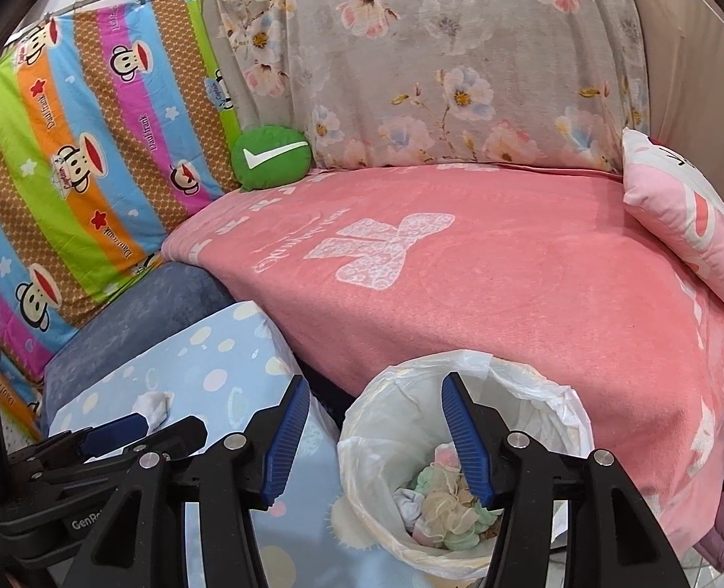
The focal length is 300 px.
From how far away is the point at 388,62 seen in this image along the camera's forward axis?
29.72 inches

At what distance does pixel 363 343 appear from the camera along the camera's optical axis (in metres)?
0.469

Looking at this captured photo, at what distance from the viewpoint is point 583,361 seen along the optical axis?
266 millimetres

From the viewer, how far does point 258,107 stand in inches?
44.09

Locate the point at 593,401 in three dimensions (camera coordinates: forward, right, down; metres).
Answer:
(0.251, 0.254, 0.116)

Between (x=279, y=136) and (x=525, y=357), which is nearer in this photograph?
(x=525, y=357)

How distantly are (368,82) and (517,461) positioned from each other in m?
1.082

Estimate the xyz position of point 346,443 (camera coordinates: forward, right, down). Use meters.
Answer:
(0.284, -0.017, 0.151)

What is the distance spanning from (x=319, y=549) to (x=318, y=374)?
42.3cm

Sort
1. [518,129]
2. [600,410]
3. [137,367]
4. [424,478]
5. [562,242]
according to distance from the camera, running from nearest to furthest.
1. [600,410]
2. [424,478]
3. [562,242]
4. [137,367]
5. [518,129]

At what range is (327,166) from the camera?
1.225 metres

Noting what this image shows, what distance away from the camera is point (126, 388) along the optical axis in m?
0.451

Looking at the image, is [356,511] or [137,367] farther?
[137,367]

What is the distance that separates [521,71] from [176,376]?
3.446 feet

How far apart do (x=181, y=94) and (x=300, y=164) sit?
0.622m

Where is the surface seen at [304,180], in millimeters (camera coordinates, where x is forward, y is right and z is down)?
(1202, -242, -473)

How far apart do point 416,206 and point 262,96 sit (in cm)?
94.5

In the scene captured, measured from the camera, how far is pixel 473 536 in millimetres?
303

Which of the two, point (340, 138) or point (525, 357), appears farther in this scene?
point (340, 138)

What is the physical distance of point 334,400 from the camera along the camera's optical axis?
607 millimetres

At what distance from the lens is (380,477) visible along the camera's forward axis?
31.5 cm

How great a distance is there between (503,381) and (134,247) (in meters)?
1.208

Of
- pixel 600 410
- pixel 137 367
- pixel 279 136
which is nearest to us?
pixel 600 410
